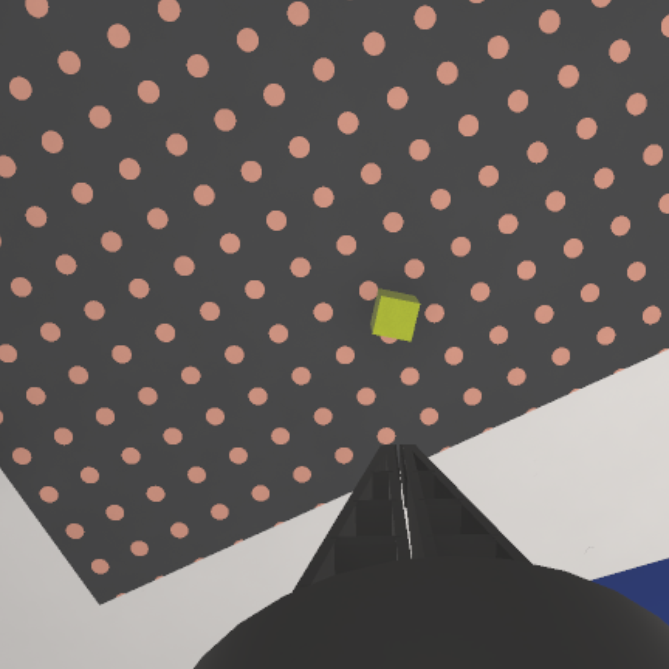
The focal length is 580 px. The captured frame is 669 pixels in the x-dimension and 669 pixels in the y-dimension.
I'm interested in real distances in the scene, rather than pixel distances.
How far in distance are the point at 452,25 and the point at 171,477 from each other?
1.121 feet

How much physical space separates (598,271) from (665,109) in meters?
0.104

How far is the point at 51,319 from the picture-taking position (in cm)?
38.0

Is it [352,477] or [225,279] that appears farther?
[352,477]

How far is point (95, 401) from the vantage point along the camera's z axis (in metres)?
0.395

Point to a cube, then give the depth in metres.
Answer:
[394, 315], 0.354 metres

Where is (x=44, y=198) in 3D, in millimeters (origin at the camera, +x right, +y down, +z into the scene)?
(-176, -82, 360)

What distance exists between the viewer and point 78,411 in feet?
1.301

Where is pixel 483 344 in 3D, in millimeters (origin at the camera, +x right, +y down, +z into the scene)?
(100, 7, 384)

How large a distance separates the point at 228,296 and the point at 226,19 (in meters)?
0.161

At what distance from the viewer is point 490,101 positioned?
34.4cm

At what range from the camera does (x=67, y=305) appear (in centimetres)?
37.8

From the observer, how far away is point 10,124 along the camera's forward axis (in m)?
0.349

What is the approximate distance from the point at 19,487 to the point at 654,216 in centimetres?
46.1

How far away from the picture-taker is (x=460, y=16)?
33.2 cm

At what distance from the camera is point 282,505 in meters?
0.415
